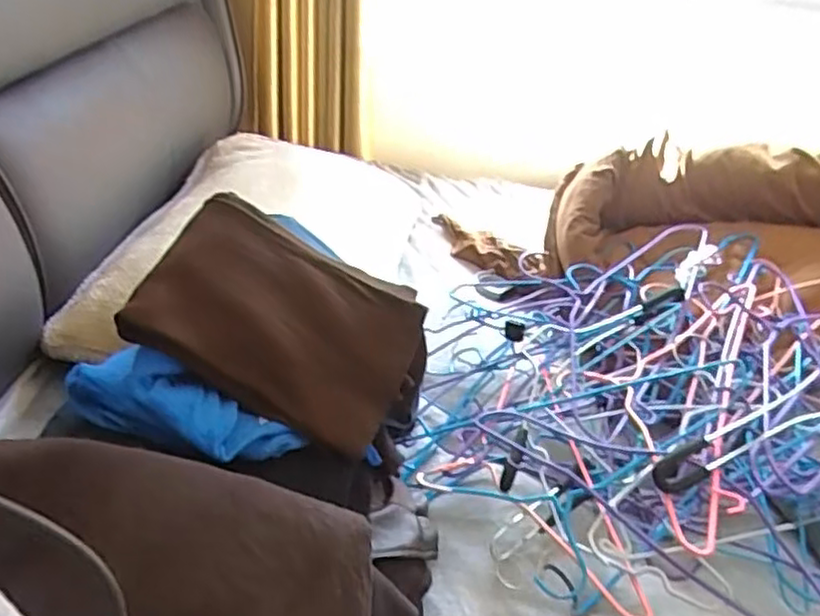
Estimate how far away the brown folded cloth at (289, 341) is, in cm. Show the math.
Edges: (141, 280), (403, 416)
True size ≈ 29.1 cm
Size in pixels = sqrt((403 - 141)^2 + (416 - 280)^2) = 295 px
Focal length ≈ 700 px
Distance from the camera = focal length * true size / size in pixels = 700 * 29.1 / 295 = 69.1 cm
